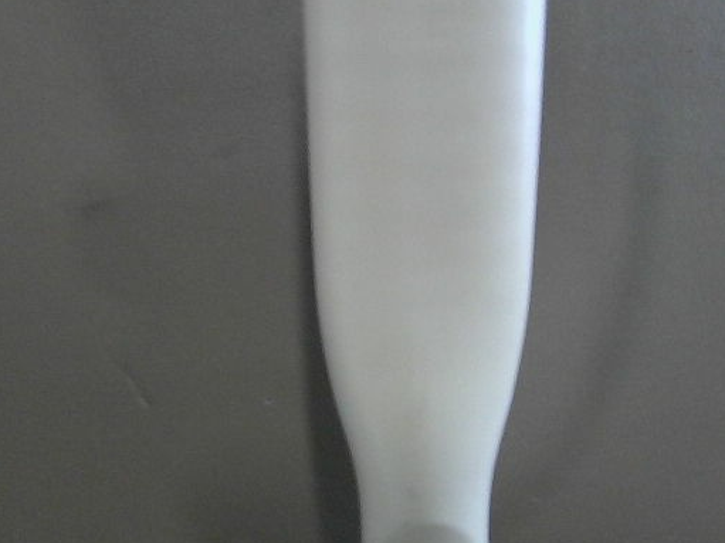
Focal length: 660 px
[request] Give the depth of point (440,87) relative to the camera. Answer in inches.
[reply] about 5.7 inches
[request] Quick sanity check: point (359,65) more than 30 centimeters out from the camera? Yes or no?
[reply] no
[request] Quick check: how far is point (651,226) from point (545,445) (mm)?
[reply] about 92 millimeters
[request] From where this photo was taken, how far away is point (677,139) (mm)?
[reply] about 231 millimeters
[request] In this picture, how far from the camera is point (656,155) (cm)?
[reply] about 23.2 centimeters
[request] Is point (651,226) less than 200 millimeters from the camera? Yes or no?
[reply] no
